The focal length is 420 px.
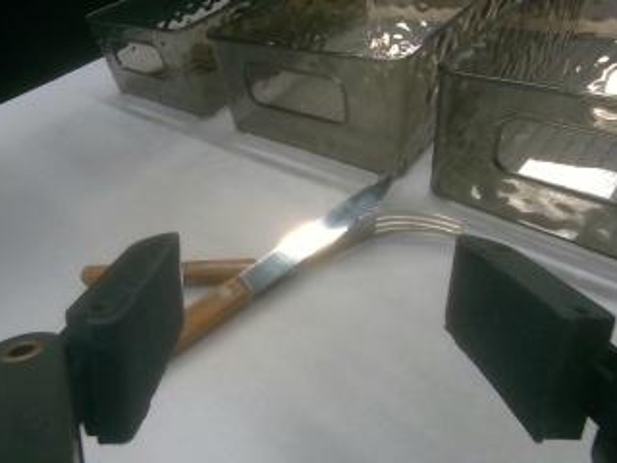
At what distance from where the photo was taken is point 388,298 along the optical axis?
0.205 meters

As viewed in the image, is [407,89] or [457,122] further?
[407,89]

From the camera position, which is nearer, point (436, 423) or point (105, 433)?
point (105, 433)

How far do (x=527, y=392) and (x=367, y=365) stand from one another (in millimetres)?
108

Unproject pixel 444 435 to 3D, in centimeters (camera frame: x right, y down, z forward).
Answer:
(5.0, 7.5, 15.8)

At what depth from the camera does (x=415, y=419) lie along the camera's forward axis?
163 millimetres

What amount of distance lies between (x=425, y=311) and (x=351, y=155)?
11.9 cm

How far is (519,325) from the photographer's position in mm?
79

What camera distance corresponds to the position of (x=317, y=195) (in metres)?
0.268

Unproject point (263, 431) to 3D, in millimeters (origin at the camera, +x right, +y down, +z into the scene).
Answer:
(-18, 79, 165)

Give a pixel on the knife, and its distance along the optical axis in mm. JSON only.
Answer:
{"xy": [294, 253], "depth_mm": 212}

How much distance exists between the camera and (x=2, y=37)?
0.518 m

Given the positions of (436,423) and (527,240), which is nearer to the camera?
(436,423)

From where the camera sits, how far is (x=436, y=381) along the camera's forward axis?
0.173 m

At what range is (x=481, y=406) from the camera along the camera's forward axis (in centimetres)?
16.4

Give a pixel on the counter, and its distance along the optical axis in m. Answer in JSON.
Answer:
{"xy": [14, 193], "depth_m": 0.313}

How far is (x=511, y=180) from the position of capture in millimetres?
211

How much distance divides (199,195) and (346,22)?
0.283m
